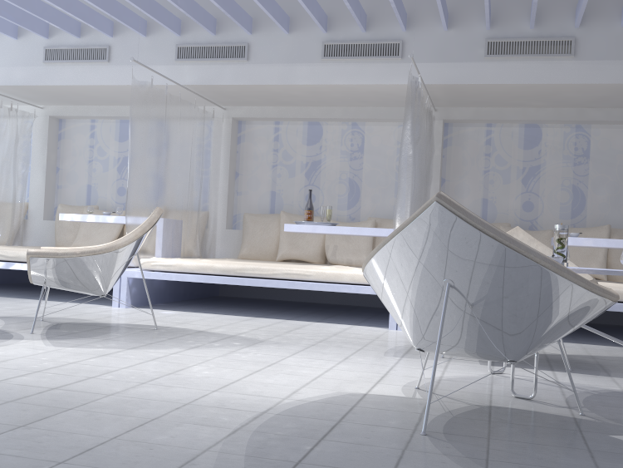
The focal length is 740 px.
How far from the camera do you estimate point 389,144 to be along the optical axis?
7.56 m

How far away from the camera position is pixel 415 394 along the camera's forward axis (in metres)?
2.92

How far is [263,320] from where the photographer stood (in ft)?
17.9

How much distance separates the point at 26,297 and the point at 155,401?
4233mm

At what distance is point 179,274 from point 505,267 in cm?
377

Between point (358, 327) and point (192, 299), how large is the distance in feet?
7.47

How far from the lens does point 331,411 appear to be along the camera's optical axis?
2536 millimetres

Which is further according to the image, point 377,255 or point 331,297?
point 331,297

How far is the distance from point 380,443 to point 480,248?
26.4 inches

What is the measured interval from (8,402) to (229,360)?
1266 millimetres

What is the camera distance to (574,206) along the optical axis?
280 inches

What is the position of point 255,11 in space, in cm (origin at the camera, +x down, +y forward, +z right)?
(-202, 670, -51)

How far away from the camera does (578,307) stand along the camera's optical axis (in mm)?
2378

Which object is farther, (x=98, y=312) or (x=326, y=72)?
(x=326, y=72)

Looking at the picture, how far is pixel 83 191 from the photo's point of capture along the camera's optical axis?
8421 millimetres

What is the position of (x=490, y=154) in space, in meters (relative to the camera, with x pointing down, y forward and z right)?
(-0.79, 7.31, 1.77)

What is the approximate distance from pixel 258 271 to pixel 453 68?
241cm

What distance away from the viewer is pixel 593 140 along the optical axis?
7.07 m

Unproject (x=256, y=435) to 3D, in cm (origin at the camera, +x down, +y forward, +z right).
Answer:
(59, 216, -16)

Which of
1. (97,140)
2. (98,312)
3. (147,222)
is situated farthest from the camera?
(97,140)

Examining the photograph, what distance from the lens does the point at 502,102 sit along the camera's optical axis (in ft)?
22.6

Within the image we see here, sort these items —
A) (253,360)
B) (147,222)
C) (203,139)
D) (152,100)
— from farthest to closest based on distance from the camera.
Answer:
(203,139) > (152,100) > (147,222) > (253,360)

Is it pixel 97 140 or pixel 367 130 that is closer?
pixel 367 130
